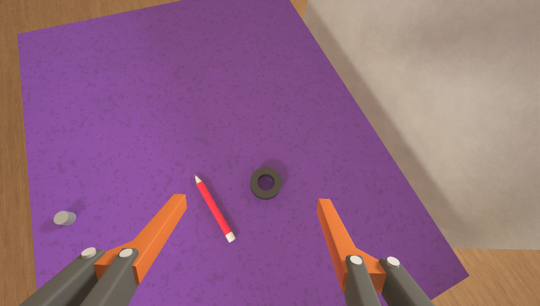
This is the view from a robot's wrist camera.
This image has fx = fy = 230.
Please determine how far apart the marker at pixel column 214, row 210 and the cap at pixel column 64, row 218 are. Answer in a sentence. The segment joining the marker at pixel column 214, row 210 and the cap at pixel column 64, row 218 has a length of 24.3 centimeters.
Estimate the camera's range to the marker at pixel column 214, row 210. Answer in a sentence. The camera is separated from the marker at pixel column 214, row 210 by 40.6 centimeters.
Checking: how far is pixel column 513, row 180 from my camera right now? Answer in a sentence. The camera is separated from pixel column 513, row 180 by 41.0 centimeters.
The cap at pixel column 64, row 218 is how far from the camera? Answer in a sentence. The camera sees the cap at pixel column 64, row 218 at a depth of 37.7 centimeters.
